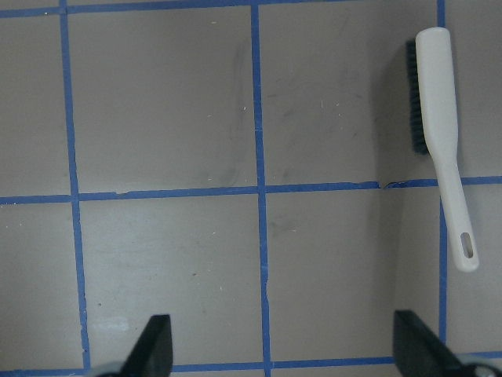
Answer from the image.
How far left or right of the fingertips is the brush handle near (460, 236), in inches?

For the brush handle near (460, 236): 8.5 inches right.

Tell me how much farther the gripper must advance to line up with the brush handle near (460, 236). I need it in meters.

Approximately 0.243 meters.

